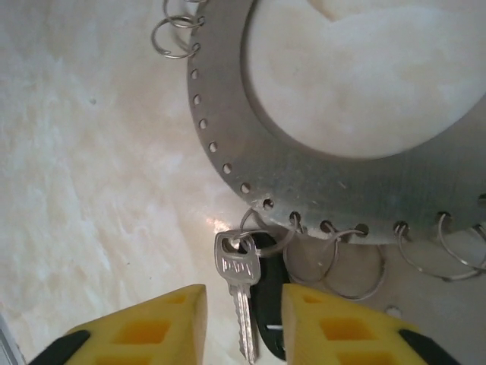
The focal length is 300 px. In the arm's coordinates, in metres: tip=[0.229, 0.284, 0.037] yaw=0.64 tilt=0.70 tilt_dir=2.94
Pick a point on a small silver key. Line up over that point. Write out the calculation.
Small silver key: pixel (239, 270)
Where the gripper would land: (270, 283)
Gap right in the image ≈ -0.013 m
Gap up in the image ≈ 0.004 m
Image right, in the arm's axes = (cos(yaw), sin(yaw)) = (cos(0.64), sin(0.64)) = (0.802, 0.597)
Image up, in the arm's axes = (-sin(yaw), cos(yaw)) = (-0.597, 0.802)
Move = gap right · image right + gap up · image up = -0.013 · (0.802, 0.597) + 0.004 · (-0.597, 0.802) = (-0.013, -0.005) m
New position = tip + move = (0.229, 0.284) + (-0.013, -0.005) = (0.216, 0.279) m
Length of the move = √((-0.013)² + (-0.005)²) = 0.014 m
Lined up before the move (within 0.02 m)? 0.014 < 0.02, so yes
